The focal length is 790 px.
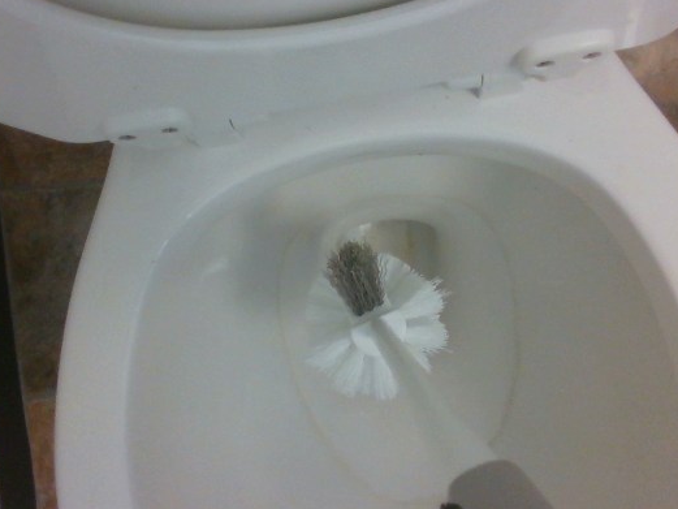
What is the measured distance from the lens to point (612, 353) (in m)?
0.459

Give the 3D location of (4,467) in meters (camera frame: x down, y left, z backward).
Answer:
(0.200, 0.313, -0.744)

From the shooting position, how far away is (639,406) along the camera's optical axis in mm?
439

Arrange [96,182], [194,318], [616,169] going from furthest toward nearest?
[96,182] → [194,318] → [616,169]

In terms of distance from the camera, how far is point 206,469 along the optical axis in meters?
0.464

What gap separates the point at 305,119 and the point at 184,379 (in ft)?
0.572

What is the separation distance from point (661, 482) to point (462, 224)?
222 millimetres

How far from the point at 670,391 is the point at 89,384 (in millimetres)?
292

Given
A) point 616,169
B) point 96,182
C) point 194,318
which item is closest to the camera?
point 616,169

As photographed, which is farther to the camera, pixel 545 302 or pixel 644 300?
pixel 545 302

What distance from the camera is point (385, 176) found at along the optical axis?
510 millimetres

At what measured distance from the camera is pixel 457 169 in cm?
50.4

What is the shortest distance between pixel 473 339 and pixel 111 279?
289 mm

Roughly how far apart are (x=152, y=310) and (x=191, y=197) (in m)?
0.064

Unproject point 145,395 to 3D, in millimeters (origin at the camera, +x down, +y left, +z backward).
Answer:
(74, 102, -416)

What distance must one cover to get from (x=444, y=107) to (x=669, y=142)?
0.108 m

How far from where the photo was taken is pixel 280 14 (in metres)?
0.284

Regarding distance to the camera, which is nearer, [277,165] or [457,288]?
[277,165]

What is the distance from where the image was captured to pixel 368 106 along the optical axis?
0.382 meters

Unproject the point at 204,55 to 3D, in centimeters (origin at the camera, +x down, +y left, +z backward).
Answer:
(-7.3, 4.9, -28.7)

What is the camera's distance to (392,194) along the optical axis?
544mm

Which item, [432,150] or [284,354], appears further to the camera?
[284,354]

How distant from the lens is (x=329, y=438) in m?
0.555
